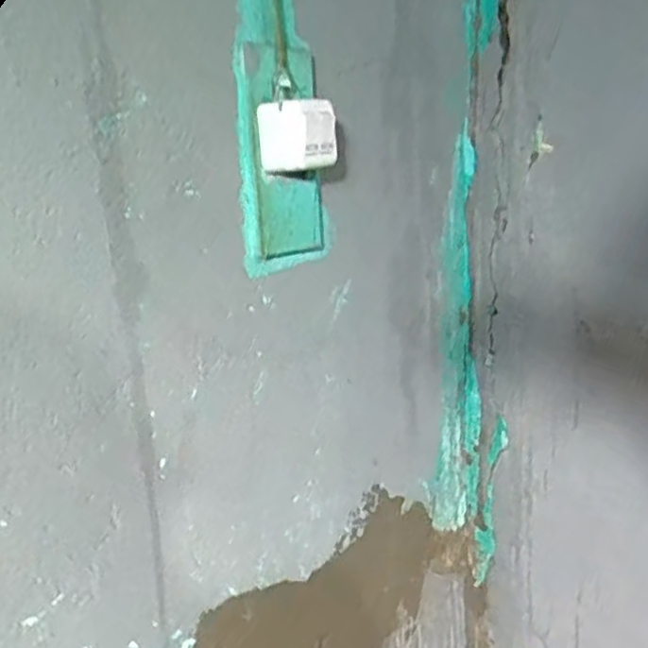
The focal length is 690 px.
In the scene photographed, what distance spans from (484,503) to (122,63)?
74.1 centimetres

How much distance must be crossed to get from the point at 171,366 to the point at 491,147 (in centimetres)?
52.4

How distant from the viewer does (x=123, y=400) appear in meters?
0.543

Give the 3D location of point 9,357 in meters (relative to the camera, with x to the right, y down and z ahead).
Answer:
(-0.215, 0.023, 0.470)

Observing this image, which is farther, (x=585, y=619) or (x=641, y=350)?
(x=585, y=619)

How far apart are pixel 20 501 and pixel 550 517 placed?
64.8 centimetres

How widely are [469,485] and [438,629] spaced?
19.9 cm

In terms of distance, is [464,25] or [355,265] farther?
[464,25]

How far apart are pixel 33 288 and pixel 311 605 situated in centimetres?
46.0

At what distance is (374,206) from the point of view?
77.1 centimetres

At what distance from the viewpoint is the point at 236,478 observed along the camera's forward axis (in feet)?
2.117

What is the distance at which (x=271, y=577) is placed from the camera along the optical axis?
2.280 ft

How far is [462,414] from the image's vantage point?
0.941m

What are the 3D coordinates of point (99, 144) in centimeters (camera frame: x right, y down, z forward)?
(-16.5, -13.2, 50.4)

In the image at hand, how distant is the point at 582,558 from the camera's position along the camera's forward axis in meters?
0.863

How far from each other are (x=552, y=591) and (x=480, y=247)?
46.5 centimetres

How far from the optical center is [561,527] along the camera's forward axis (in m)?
0.871

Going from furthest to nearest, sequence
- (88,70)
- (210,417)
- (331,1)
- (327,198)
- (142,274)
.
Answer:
(331,1)
(327,198)
(210,417)
(142,274)
(88,70)

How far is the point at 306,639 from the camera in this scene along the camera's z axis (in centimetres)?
73.7

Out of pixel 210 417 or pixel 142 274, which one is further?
pixel 210 417

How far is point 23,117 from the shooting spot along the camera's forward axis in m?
0.456

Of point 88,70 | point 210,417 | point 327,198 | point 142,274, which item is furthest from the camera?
point 327,198

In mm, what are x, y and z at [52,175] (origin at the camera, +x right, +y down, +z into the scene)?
(-189, -104, 479)
